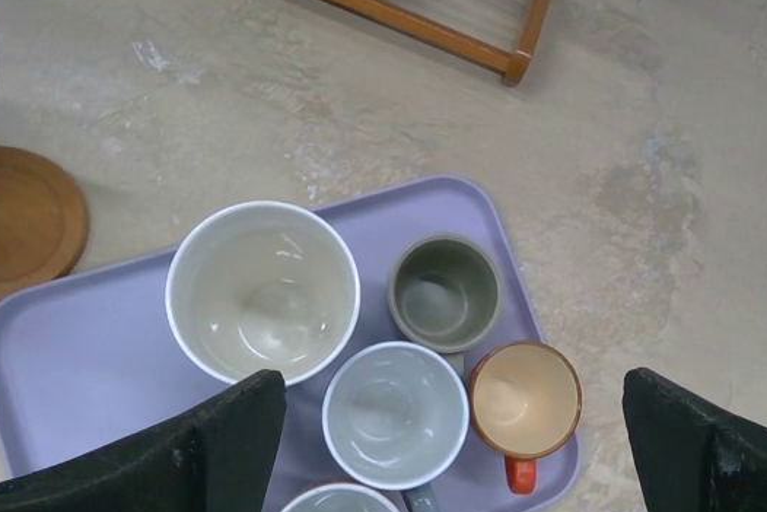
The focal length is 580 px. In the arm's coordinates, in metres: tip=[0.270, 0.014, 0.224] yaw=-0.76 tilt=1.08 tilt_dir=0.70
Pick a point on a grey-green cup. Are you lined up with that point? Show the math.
Grey-green cup: pixel (445, 288)
Going straight down, the gripper lands at: (389, 402)
Offset right in the picture: about 0.034 m
Offset up in the picture: about 0.071 m
Picture right, in the arm's axes = (cos(yaw), sin(yaw)) = (cos(-0.76), sin(-0.76)) = (0.725, -0.689)
Picture up, in the arm's axes = (-sin(yaw), cos(yaw)) = (0.689, 0.725)
Move = offset right * picture right + offset up * picture up = 0.034 * (0.725, -0.689) + 0.071 * (0.689, 0.725) = (0.074, 0.028) m
Target = tip + move = (0.270, 0.014) + (0.074, 0.028) = (0.344, 0.042) m
Length of the move = sqrt(0.074^2 + 0.028^2) = 0.079 m
Lined up (within 0.02 m)? 0.079 >= 0.02, so no
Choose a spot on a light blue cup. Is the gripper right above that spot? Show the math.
Light blue cup: pixel (394, 412)
Going straight down, the gripper lands at: (389, 402)
Offset right in the picture: about 0.003 m
Offset up in the picture: about -0.006 m
Picture right, in the arm's axes = (cos(yaw), sin(yaw)) = (cos(-0.76), sin(-0.76)) = (0.725, -0.689)
Picture up, in the arm's axes = (-sin(yaw), cos(yaw)) = (0.689, 0.725)
Move = offset right * picture right + offset up * picture up = 0.003 * (0.725, -0.689) + (-0.006) * (0.689, 0.725) = (-0.002, -0.006) m
Target = tip + move = (0.270, 0.014) + (-0.002, -0.006) = (0.268, 0.008) m
Length of the move = sqrt((-0.002)^2 + (-0.006)^2) = 0.006 m
Lined up (within 0.02 m)? 0.006 < 0.02, so yes
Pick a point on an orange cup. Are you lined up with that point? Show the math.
Orange cup: pixel (527, 398)
Going straight down, the gripper lands at: (389, 402)
Offset right in the picture: about 0.086 m
Offset up in the picture: about 0.001 m
Picture right, in the arm's axes = (cos(yaw), sin(yaw)) = (cos(-0.76), sin(-0.76)) = (0.725, -0.689)
Picture up, in the arm's axes = (-sin(yaw), cos(yaw)) = (0.689, 0.725)
Move = offset right * picture right + offset up * picture up = 0.086 * (0.725, -0.689) + 0.001 * (0.689, 0.725) = (0.063, -0.059) m
Target = tip + move = (0.270, 0.014) + (0.063, -0.059) = (0.333, -0.045) m
Length of the move = sqrt(0.063^2 + (-0.059)^2) = 0.086 m
Lined up (within 0.02 m)? 0.086 >= 0.02, so no
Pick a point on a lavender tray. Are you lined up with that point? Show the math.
Lavender tray: pixel (86, 368)
Going straight down, the gripper lands at: (389, 402)
Offset right in the picture: about -0.172 m
Offset up in the picture: about 0.020 m
Picture right, in the arm's axes = (cos(yaw), sin(yaw)) = (cos(-0.76), sin(-0.76)) = (0.725, -0.689)
Picture up, in the arm's axes = (-sin(yaw), cos(yaw)) = (0.689, 0.725)
Move = offset right * picture right + offset up * picture up = -0.172 * (0.725, -0.689) + 0.020 * (0.689, 0.725) = (-0.111, 0.133) m
Target = tip + move = (0.270, 0.014) + (-0.111, 0.133) = (0.159, 0.147) m
Length of the move = sqrt((-0.111)^2 + 0.133^2) = 0.173 m
Lined up (within 0.02 m)? 0.173 >= 0.02, so no
